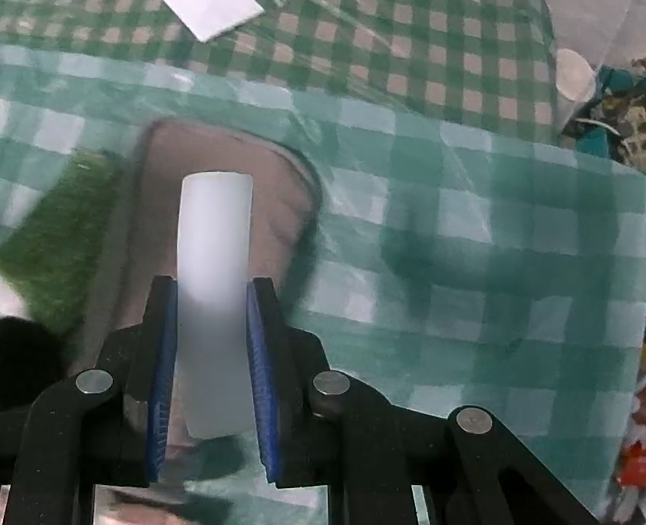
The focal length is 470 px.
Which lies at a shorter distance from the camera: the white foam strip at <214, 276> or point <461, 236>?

The white foam strip at <214, 276>.

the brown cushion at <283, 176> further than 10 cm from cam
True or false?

True.

